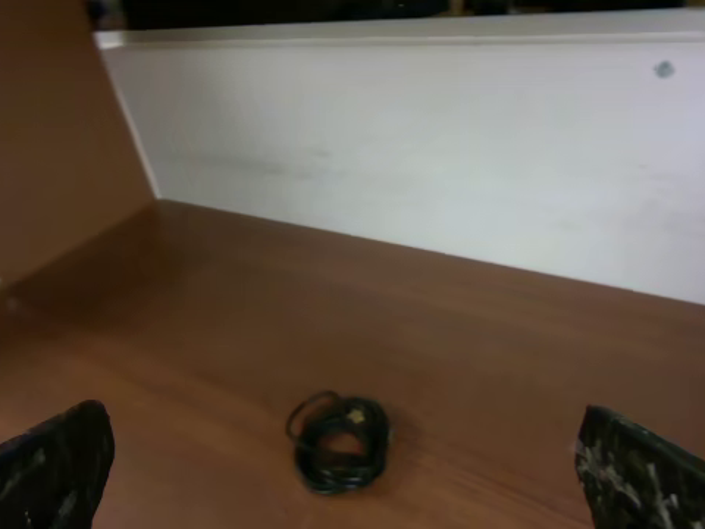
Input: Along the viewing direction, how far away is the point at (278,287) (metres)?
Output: 0.851
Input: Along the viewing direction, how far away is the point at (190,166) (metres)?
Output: 1.097
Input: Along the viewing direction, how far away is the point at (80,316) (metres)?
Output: 0.836
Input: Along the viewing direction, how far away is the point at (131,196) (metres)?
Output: 1.156
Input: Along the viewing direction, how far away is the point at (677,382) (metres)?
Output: 0.601
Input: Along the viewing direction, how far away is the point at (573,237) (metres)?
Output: 0.752
